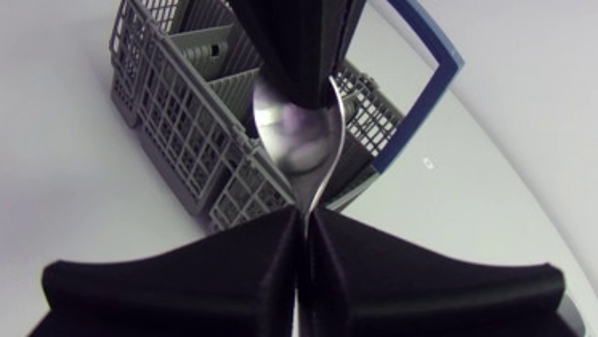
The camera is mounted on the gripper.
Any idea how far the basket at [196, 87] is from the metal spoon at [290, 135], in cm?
Estimated: 12.5 cm.
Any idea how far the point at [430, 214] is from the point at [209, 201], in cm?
Estimated: 28.1 cm.
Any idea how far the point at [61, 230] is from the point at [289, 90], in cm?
Estimated: 22.3 cm.
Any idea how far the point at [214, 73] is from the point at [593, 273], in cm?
Estimated: 78.5 cm.
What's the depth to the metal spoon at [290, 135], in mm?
Depth: 110 mm.
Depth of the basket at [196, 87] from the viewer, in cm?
21.2 cm, roughly.
